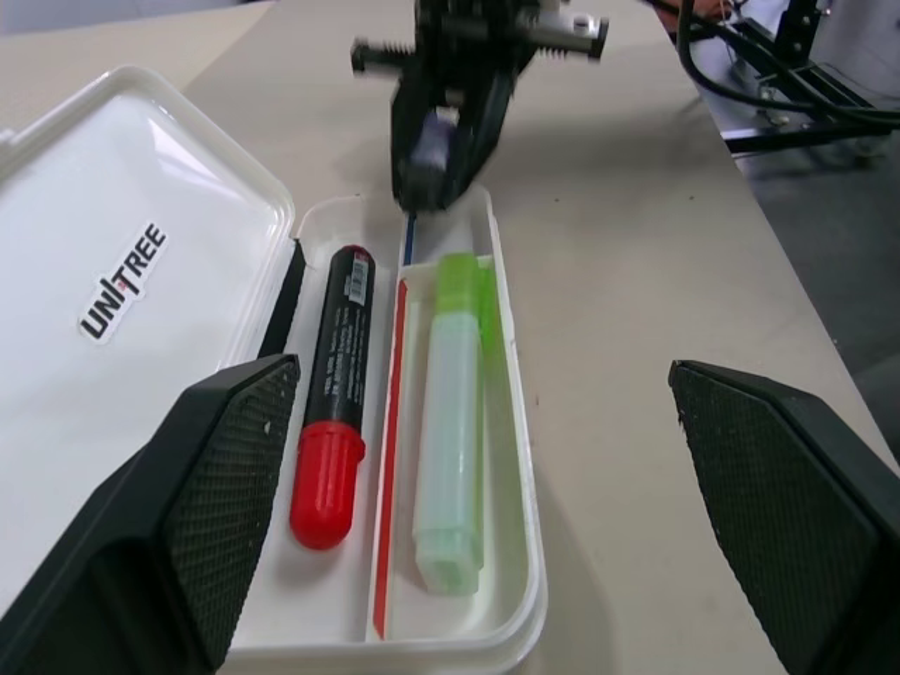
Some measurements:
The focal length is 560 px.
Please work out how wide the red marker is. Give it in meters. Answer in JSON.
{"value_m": 0.02}
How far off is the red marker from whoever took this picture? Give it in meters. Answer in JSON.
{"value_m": 0.18}
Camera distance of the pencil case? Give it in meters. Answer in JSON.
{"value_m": 0.19}
